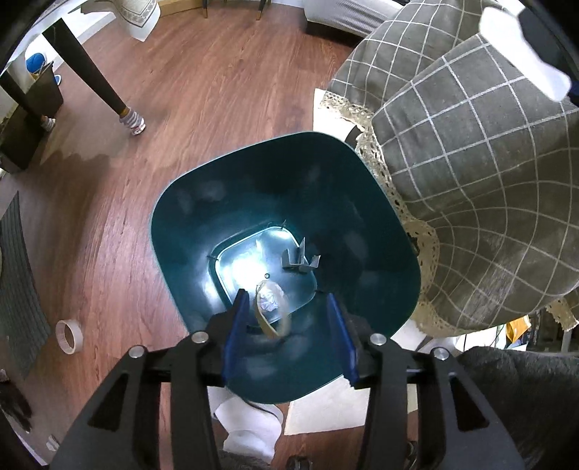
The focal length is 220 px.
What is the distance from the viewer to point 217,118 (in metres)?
0.519

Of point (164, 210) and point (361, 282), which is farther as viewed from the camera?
point (361, 282)

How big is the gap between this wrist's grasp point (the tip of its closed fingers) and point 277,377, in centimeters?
12.6

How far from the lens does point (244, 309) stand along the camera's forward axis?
0.101 metres

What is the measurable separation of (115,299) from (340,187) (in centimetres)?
50.4

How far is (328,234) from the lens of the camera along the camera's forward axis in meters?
0.360

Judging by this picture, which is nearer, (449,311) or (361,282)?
(449,311)

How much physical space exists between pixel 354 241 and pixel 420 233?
0.095 m

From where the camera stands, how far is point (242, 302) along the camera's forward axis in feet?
0.342

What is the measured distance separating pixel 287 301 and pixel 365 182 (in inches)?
11.51

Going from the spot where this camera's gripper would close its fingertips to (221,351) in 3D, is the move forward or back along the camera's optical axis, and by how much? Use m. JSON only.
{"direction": "back", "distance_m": 0.060}

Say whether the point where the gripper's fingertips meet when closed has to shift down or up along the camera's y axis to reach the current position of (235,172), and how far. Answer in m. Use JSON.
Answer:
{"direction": "up", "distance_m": 0.106}

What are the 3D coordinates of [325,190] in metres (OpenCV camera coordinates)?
(0.052, -0.068, 0.298)

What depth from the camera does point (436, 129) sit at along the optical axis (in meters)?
0.132

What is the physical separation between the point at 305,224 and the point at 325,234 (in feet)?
0.193

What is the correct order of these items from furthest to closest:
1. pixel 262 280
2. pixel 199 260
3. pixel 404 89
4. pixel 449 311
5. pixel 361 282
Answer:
pixel 262 280 > pixel 199 260 > pixel 361 282 > pixel 449 311 > pixel 404 89

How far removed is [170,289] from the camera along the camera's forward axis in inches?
6.12

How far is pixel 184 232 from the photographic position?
25.2 cm

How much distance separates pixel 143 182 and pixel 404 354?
1.875 feet

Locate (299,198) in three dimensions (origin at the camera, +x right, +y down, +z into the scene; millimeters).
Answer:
(20, -68, 366)

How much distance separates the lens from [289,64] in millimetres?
631

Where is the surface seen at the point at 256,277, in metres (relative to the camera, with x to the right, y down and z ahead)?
(-0.061, 0.074, 0.428)

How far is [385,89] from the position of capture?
20.5 centimetres

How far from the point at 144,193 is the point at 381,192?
492 mm

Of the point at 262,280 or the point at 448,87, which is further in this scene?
the point at 262,280

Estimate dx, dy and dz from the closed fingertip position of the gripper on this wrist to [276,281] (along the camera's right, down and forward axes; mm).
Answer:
(-22, 48, 304)

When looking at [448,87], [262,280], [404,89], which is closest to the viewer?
[448,87]
